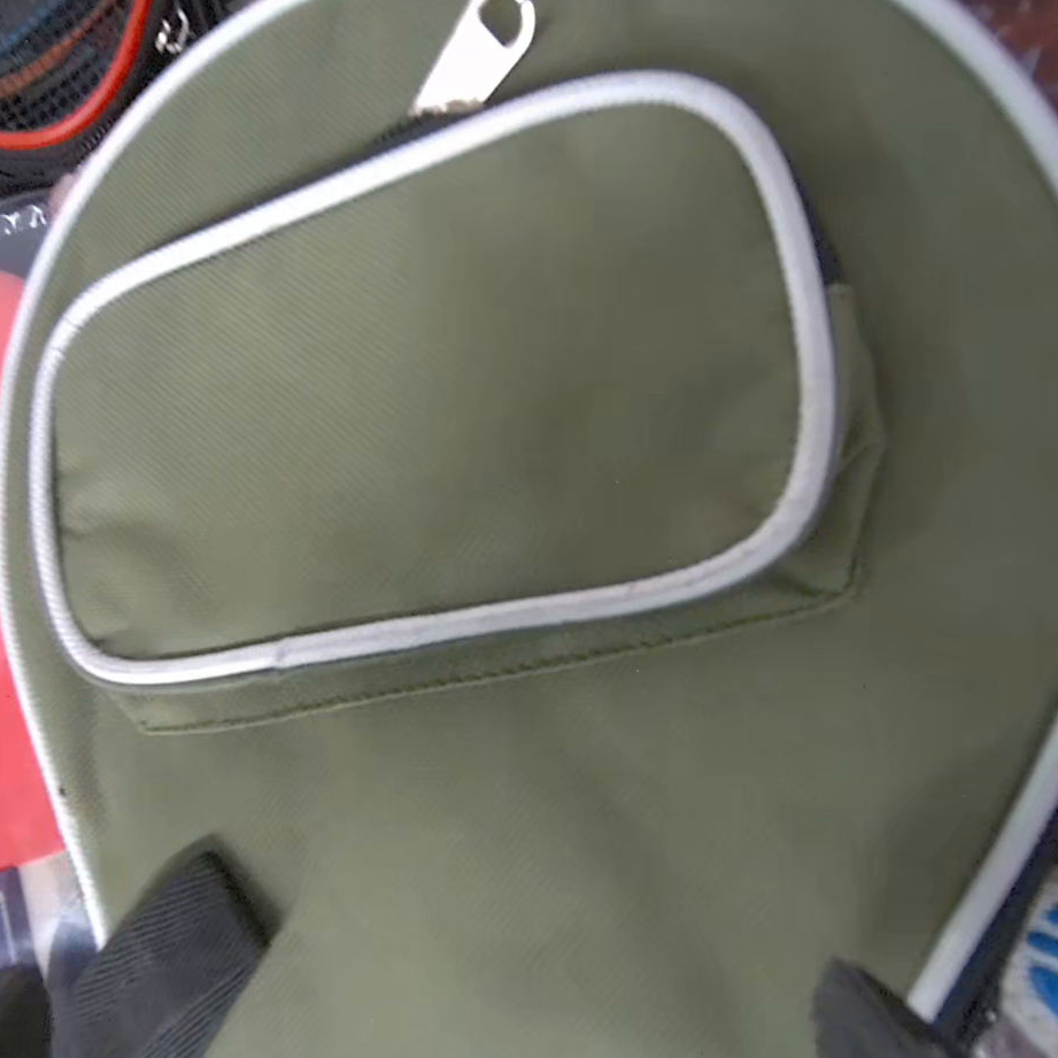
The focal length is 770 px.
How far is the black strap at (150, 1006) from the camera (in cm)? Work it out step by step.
Physical span ≈ 2.8 cm
Endpoints: (87, 964), (208, 1045)
Apparent span = sqrt((208 - 87)^2 + (1045 - 964)^2) = 146 px
Distance = focal length * physical span / apparent span = 770 * 2.8 / 146 = 14.8 cm
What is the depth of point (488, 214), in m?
0.127
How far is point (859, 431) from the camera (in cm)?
11.0
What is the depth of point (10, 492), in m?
0.164
